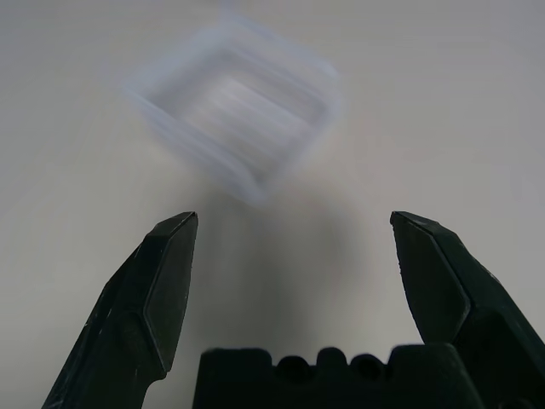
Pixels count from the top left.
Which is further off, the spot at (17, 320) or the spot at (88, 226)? I'd go with the spot at (88, 226).
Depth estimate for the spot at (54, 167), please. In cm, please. Its depth is about 20.1 centimeters.
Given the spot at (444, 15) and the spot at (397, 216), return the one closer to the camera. The spot at (397, 216) is nearer the lens.
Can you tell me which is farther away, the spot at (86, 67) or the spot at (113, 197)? It would be the spot at (86, 67).
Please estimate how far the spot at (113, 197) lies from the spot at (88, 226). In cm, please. Looks like 2.1 centimeters.
